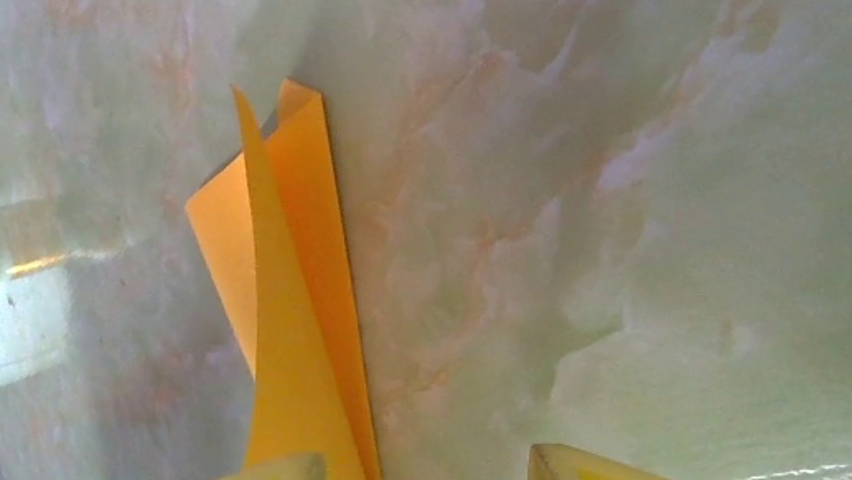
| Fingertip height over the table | 5.4 cm |
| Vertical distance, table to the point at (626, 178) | 0.0 cm |
